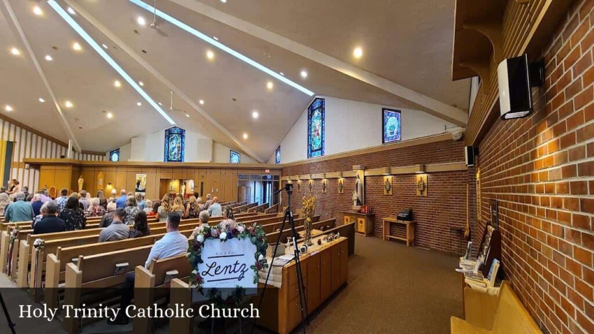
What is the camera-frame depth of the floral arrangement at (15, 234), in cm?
427.7
